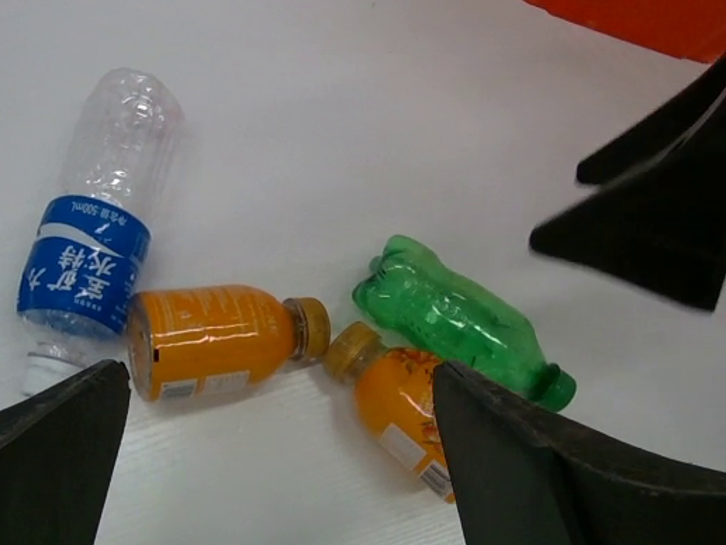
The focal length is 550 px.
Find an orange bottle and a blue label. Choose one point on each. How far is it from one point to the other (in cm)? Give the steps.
Orange bottle: pixel (393, 378), depth ~ 32.5 cm
Blue label: pixel (87, 255), depth ~ 30.1 cm
Offset in the image plane ~ 18.5 cm
Depth offset = 32.5 - 30.1 = 2.4 cm
Total distance = sqrt(offset in the image plane**2 + depth offset**2) = sqrt(18.5**2 + 2.4**2) = 18.7 cm
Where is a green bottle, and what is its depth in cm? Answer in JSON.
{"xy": [449, 316], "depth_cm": 35.2}
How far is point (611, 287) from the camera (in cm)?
43.8
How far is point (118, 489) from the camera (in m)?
0.327
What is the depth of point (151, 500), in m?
0.328
